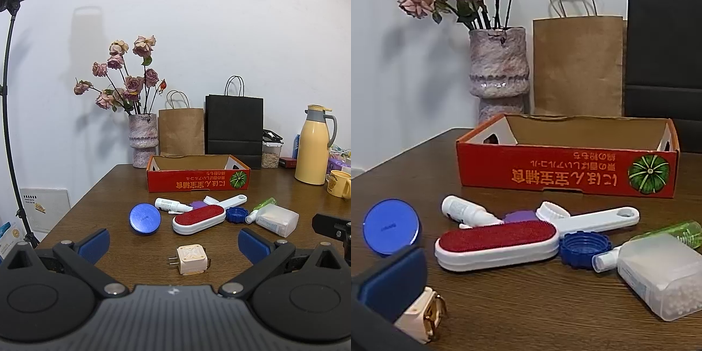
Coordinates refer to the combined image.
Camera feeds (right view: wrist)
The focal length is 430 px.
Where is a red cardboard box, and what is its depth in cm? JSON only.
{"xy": [567, 173], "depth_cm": 61.2}
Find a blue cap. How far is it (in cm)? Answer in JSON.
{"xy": [583, 248], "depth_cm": 42.7}
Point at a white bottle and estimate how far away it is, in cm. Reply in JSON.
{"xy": [466, 211], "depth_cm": 50.3}
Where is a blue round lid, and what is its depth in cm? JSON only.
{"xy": [391, 226], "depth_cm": 43.2}
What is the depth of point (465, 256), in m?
0.402
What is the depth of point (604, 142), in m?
0.822
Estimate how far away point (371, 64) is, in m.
1.094
